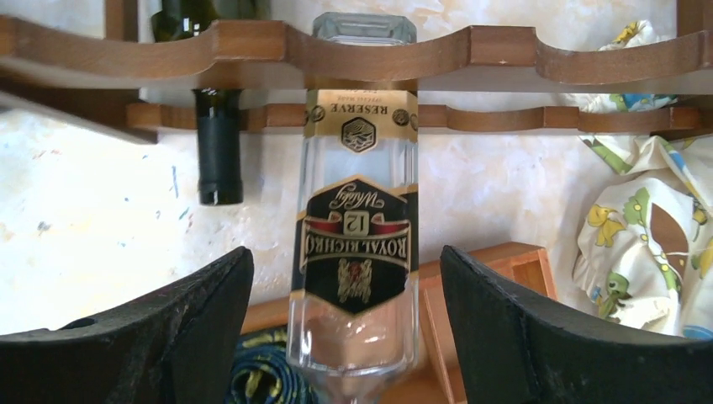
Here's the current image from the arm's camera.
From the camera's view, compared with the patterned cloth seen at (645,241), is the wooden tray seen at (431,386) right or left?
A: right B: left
B
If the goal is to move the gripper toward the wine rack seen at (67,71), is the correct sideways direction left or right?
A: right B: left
B
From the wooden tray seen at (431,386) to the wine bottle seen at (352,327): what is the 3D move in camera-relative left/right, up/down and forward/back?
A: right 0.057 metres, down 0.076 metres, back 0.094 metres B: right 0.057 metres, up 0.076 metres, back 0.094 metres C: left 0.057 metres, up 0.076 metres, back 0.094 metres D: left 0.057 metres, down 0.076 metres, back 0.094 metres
C
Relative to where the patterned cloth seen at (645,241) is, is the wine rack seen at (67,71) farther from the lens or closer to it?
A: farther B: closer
B
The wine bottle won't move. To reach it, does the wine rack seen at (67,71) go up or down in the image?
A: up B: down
B
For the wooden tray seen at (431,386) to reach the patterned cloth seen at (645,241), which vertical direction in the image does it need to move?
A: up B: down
A
